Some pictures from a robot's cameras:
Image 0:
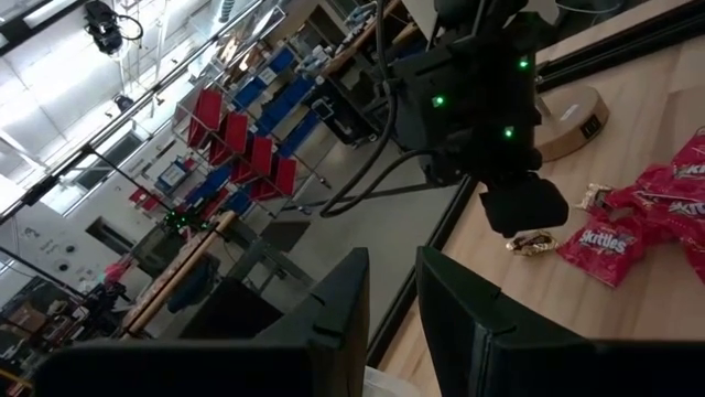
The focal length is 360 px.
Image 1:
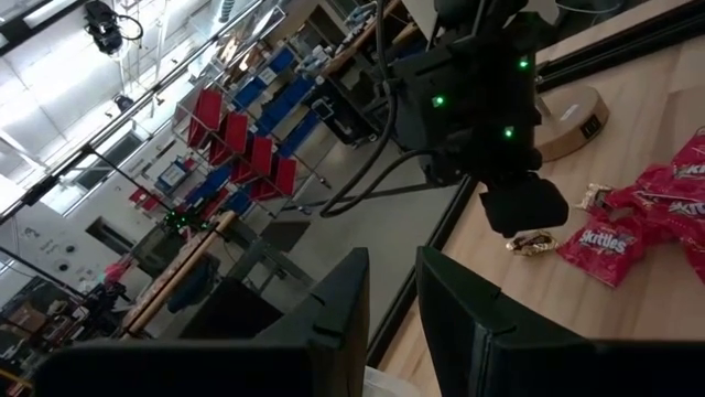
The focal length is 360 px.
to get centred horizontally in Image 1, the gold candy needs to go left.
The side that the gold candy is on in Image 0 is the right.
